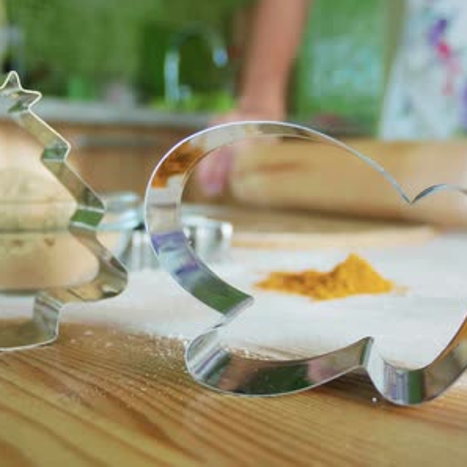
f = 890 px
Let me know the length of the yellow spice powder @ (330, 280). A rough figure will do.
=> 5 cm
